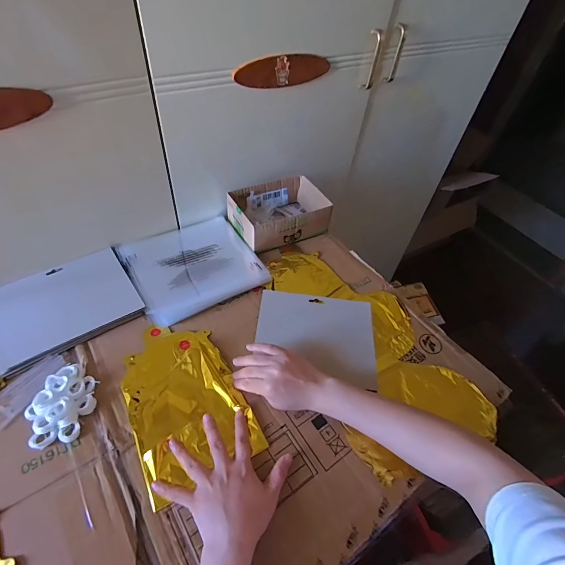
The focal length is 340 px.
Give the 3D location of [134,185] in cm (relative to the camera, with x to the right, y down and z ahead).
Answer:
(-28.1, -18.4, 64.0)

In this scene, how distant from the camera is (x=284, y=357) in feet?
1.517

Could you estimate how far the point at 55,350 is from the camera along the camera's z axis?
1.643 ft

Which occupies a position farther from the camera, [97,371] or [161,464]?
[97,371]

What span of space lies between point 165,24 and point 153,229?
0.390m

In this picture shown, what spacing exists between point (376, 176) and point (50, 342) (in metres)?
1.290

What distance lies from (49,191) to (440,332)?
0.716m

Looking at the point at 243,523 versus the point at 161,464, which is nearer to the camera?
the point at 243,523

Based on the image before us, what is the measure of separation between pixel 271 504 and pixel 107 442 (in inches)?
8.70

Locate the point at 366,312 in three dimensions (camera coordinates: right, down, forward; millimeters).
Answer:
(145, 52, 582)

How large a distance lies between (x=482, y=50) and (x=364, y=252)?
861 millimetres

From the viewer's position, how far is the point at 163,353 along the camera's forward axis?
0.507 m

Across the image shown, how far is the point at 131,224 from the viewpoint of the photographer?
660mm

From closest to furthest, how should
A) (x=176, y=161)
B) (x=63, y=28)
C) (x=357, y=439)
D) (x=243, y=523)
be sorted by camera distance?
(x=243, y=523) → (x=357, y=439) → (x=176, y=161) → (x=63, y=28)

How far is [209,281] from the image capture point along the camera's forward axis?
1.974 feet

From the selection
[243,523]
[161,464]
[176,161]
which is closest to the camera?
[243,523]

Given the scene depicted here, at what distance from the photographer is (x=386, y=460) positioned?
0.453m

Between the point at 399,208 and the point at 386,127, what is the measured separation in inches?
13.02

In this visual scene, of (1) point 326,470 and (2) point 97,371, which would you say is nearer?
(1) point 326,470

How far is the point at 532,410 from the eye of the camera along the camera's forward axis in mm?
841

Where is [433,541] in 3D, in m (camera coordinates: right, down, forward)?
(0.279, 0.480, 0.625)

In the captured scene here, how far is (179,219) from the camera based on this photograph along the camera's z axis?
27.29 inches

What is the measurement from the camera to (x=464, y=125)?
1.070 meters
